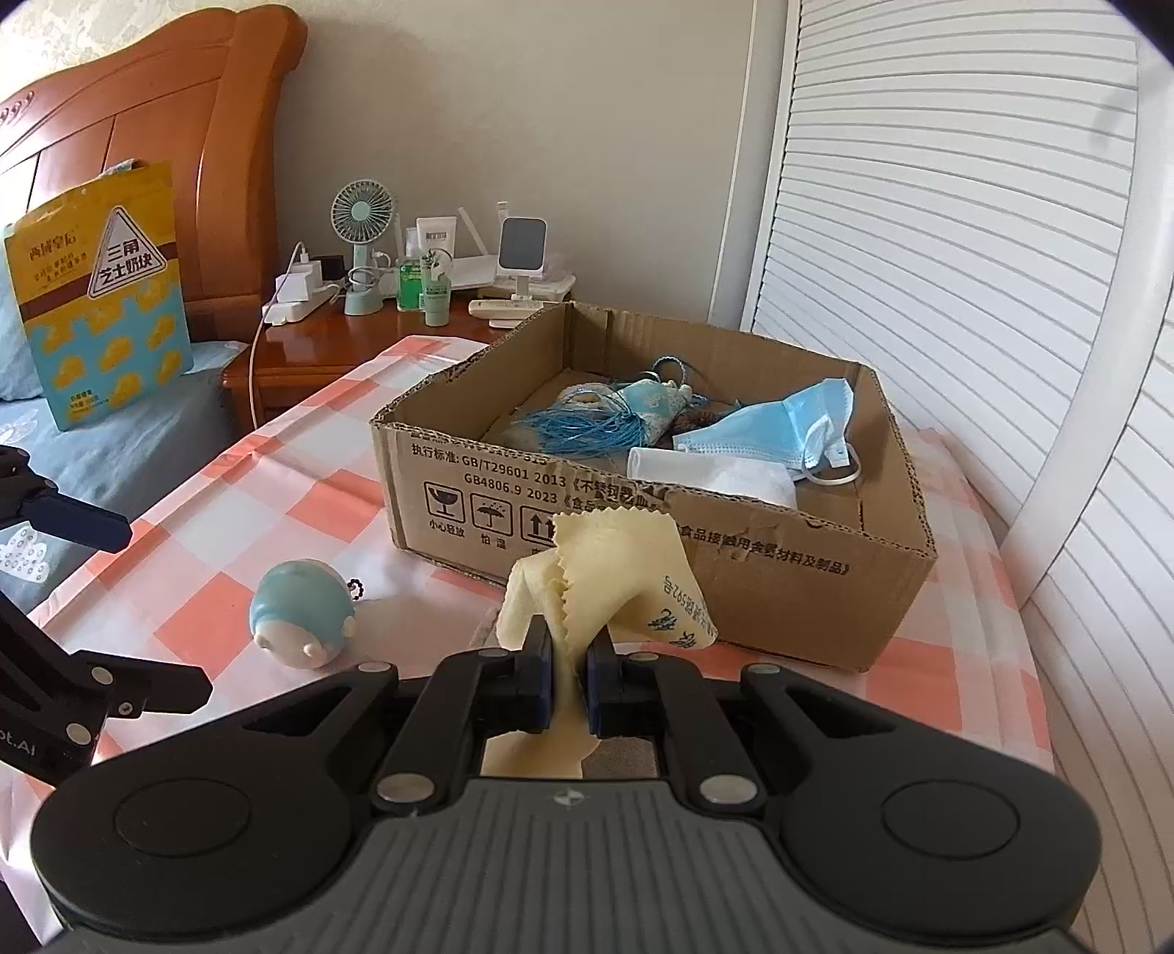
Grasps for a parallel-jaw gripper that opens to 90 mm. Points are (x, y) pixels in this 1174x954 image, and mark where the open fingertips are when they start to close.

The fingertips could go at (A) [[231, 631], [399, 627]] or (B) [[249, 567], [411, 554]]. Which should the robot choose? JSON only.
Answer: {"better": "A", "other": "misses"}

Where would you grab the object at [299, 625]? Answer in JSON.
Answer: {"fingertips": [[241, 660], [377, 603]]}

